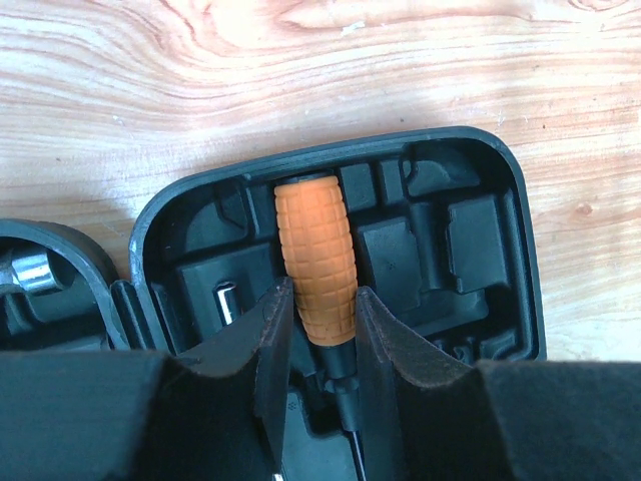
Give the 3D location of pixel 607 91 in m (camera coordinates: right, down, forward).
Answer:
(0.134, -0.073, 0.184)

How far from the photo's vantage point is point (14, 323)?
0.440 feet

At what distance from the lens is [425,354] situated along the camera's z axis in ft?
0.268

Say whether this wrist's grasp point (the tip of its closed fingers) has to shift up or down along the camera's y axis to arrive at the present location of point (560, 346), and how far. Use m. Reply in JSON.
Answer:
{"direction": "down", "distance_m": 0.037}

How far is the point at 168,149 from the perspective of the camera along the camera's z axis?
148 millimetres

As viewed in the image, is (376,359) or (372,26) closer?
(376,359)

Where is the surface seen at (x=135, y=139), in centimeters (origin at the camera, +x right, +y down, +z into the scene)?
(-7.1, -3.9, 14.5)

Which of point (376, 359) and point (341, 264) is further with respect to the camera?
point (341, 264)

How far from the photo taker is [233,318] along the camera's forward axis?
139 millimetres

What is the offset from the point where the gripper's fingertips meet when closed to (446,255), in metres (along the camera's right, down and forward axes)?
(0.047, -0.014, 0.003)

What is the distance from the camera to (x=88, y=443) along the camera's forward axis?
0.029m

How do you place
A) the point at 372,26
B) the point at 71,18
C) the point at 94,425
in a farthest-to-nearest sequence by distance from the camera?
the point at 372,26 → the point at 71,18 → the point at 94,425

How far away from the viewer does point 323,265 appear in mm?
135

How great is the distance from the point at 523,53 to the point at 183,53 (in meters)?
0.143

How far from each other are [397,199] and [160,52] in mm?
102

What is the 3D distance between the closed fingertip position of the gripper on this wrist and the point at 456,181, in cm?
6.9

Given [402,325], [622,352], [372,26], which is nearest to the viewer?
[402,325]

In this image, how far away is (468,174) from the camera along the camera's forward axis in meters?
0.156

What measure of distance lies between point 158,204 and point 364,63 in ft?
0.318

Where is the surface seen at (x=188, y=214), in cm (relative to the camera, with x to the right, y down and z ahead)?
(-4.9, -1.0, 13.8)

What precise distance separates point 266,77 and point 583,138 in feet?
0.498

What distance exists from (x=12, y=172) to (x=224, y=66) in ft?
0.280

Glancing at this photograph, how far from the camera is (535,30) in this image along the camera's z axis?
170mm

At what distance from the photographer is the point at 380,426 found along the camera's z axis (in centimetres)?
7.3

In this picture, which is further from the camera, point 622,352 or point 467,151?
point 622,352

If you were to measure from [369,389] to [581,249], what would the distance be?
0.167 metres

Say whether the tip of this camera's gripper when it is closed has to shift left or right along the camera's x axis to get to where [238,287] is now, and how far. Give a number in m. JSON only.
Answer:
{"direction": "left", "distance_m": 0.031}
